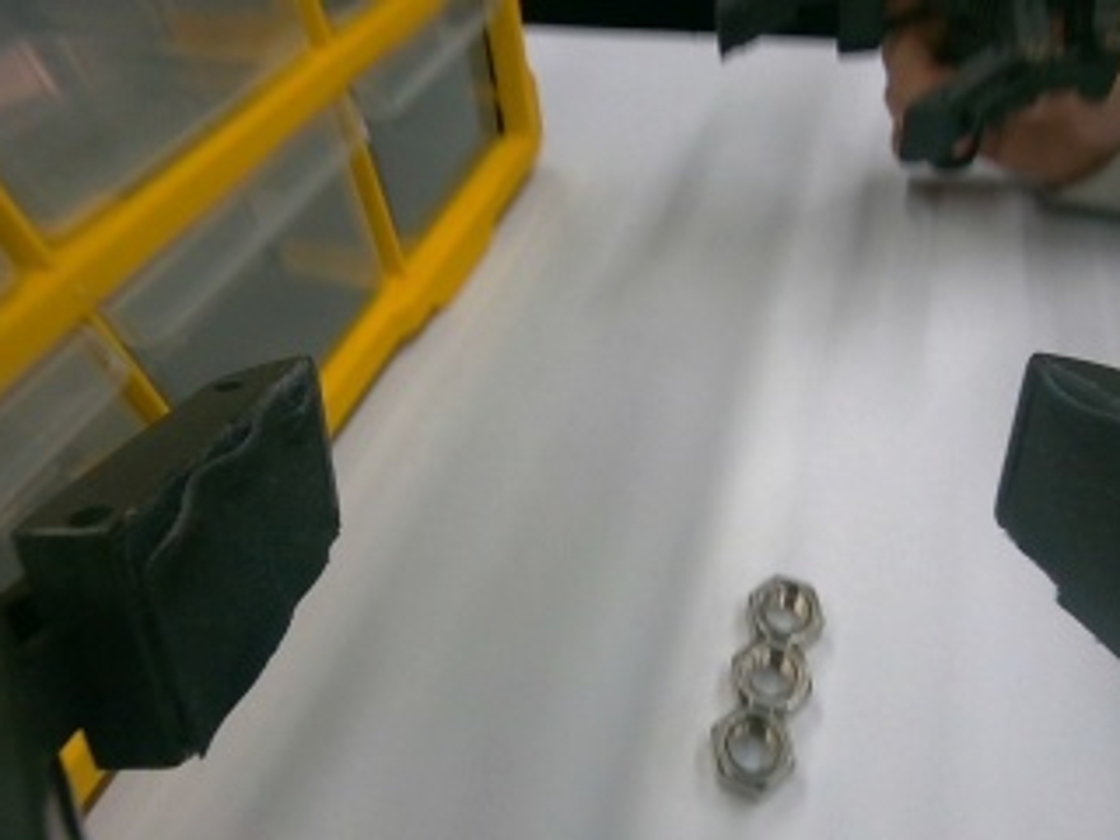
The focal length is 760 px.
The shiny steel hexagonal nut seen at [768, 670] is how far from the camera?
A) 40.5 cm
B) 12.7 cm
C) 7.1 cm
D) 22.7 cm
D) 22.7 cm
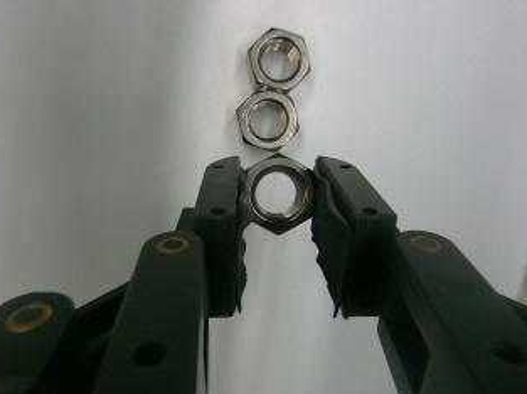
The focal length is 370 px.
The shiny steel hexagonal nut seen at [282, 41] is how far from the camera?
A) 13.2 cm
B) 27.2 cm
A) 13.2 cm
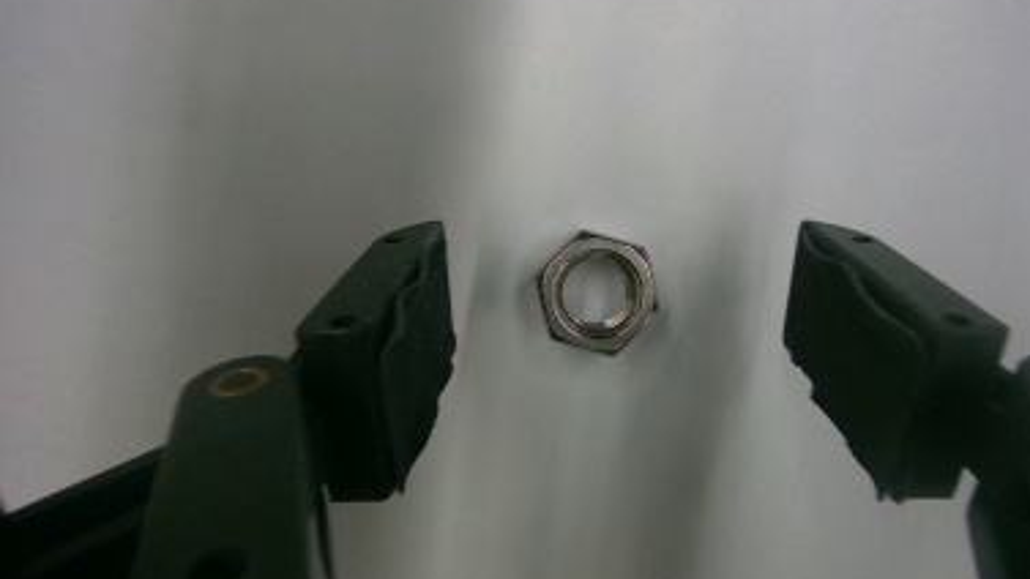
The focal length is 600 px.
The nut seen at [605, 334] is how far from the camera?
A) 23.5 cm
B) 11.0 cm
B) 11.0 cm
